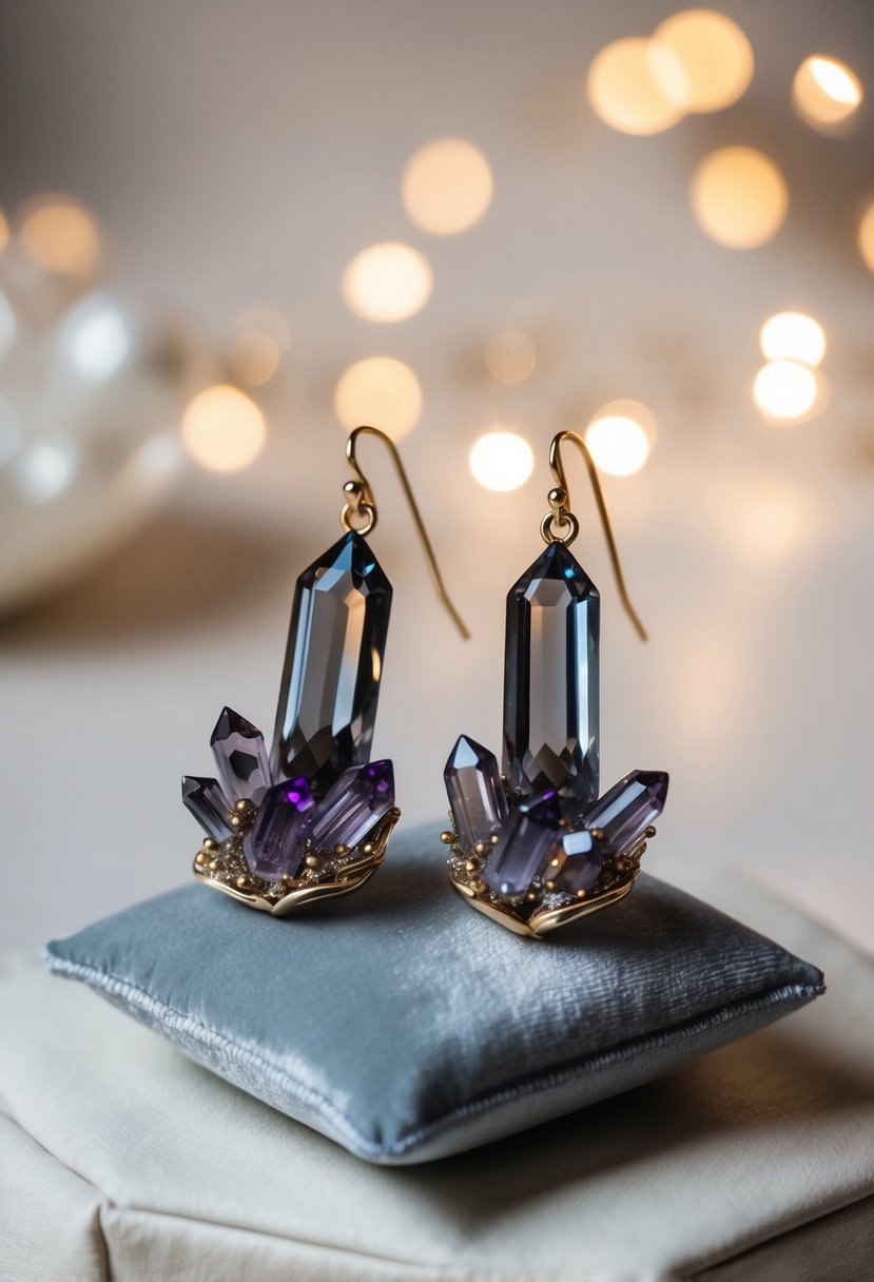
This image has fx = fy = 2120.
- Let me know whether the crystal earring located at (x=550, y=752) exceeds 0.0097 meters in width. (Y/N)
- Y.
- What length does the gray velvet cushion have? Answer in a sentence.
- I'd guess 0.075 meters.
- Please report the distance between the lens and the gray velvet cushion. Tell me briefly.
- 0.204 meters or so.
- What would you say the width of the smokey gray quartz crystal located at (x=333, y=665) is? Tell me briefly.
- Around 0.010 meters across.
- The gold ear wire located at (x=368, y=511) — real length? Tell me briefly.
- Estimated 0.025 meters.
